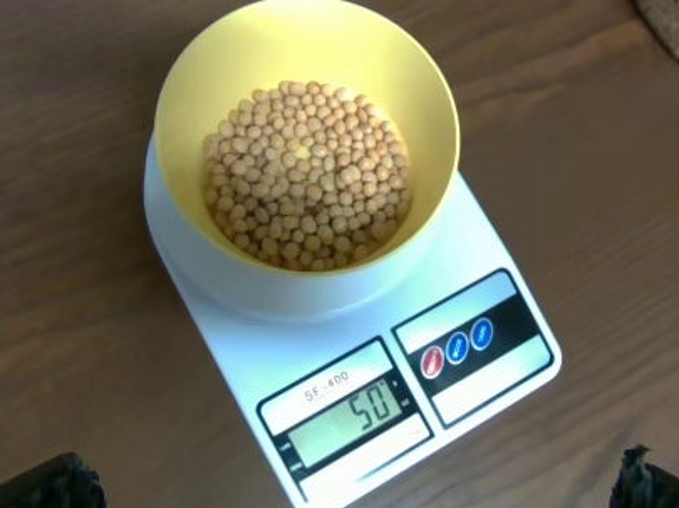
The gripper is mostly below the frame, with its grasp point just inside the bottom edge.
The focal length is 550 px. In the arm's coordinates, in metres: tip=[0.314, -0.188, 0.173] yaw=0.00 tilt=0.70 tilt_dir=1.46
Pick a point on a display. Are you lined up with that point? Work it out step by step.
Display: pixel (364, 411)
Going straight down, the gripper lands at: (322, 458)
Error right in the picture ≈ 0.019 m
Error up in the picture ≈ 0.021 m
Picture right, in the arm's axes = (cos(yaw), sin(yaw)) = (cos(0.00), sin(0.00)) = (1.000, 0.000)
Picture up, in the arm's axes = (-sin(yaw), cos(yaw)) = (0.000, 1.000)
Move = error right × picture right + error up × picture up = 0.019 × (1.000, 0.000) + 0.021 × (0.000, 1.000) = (0.019, 0.021) m
New position = tip + move = (0.314, -0.188) + (0.019, 0.021) = (0.333, -0.167) m
Length of the move = √(0.019² + 0.021²) = 0.028 m
Lined up (within 0.02 m)? 0.028 ≥ 0.02, so no
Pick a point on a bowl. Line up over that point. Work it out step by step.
Bowl: pixel (324, 41)
Going straight down, the gripper lands at: (322, 458)
Error right in the picture ≈ -0.007 m
Error up in the picture ≈ 0.176 m
Picture right, in the arm's axes = (cos(yaw), sin(yaw)) = (cos(0.00), sin(0.00)) = (1.000, 0.000)
Picture up, in the arm's axes = (-sin(yaw), cos(yaw)) = (0.000, 1.000)
Move = error right × picture right + error up × picture up = -0.007 × (1.000, 0.000) + 0.176 × (0.000, 1.000) = (-0.007, 0.176) m
New position = tip + move = (0.314, -0.188) + (-0.007, 0.176) = (0.307, -0.012) m
Length of the move = √((-0.007)² + 0.176²) = 0.176 m
Already lined up (within 0.02 m)? 0.176 ≥ 0.02, so no
